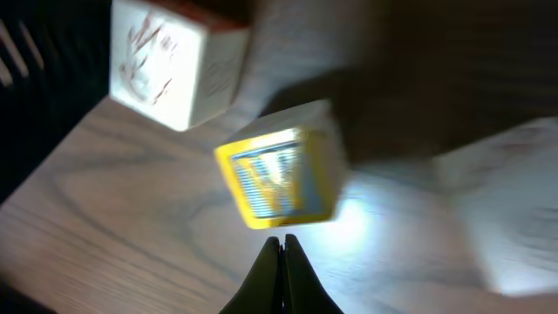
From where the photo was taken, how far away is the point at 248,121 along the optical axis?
0.356 feet

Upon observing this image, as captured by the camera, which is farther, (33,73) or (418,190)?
(418,190)

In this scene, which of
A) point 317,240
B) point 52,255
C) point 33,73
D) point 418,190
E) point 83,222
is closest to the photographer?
point 33,73

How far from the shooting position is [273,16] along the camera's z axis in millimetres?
90

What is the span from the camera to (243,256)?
0.14 meters

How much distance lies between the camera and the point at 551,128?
77 millimetres

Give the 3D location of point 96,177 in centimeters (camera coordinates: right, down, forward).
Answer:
(-9.9, 1.2, 15.4)

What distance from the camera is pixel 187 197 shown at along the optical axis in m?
0.14

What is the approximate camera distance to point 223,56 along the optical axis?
0.09m

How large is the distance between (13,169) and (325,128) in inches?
3.44

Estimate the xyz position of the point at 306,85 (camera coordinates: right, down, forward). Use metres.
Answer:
(0.010, -0.024, 0.096)

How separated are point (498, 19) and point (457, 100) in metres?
0.02

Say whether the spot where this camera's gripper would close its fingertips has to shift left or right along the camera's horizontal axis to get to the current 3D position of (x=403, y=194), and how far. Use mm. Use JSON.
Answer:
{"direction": "right", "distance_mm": 45}

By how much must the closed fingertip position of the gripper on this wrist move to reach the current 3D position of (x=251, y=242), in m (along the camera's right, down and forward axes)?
(-0.012, 0.006, 0.039)

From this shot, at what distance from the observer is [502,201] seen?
89mm

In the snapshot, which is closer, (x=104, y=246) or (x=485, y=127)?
(x=485, y=127)

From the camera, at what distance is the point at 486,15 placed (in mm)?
73

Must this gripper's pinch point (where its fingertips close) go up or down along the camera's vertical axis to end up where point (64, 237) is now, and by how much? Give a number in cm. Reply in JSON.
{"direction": "down", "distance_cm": 2.1}

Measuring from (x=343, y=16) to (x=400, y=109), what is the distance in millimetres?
34

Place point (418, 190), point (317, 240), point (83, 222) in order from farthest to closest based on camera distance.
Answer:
1. point (83, 222)
2. point (317, 240)
3. point (418, 190)

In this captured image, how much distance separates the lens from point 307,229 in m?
0.12

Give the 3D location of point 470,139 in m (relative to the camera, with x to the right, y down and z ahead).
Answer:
(0.059, -0.005, 0.086)

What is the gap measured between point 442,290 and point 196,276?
12.2cm

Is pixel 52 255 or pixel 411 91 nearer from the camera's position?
pixel 411 91

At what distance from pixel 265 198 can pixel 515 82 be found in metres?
0.08

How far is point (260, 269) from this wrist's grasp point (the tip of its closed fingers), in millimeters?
26

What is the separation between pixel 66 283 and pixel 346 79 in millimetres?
259
